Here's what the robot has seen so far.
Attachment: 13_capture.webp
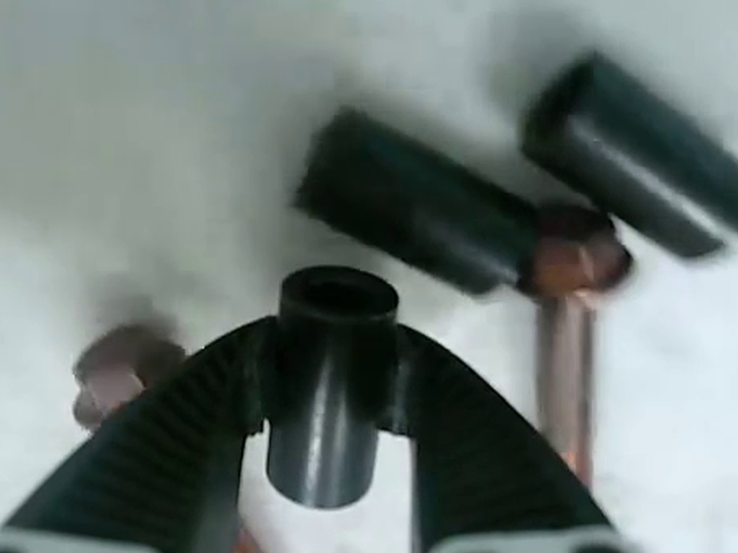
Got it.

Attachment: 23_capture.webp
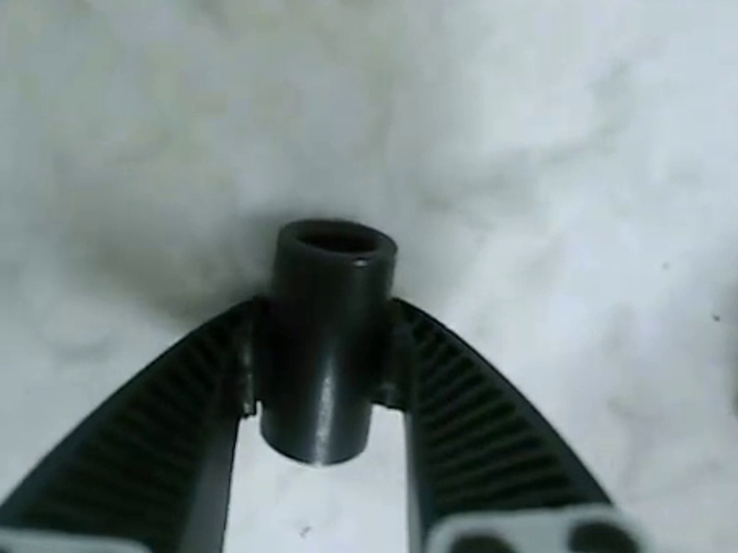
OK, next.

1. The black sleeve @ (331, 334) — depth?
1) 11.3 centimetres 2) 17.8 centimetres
1)
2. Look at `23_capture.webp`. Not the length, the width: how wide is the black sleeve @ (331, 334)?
2.1 centimetres
